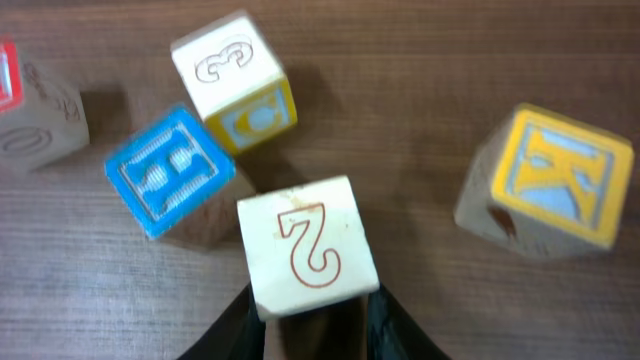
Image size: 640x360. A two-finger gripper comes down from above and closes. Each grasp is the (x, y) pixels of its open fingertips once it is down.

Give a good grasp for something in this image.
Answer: [[476, 298], [544, 113]]

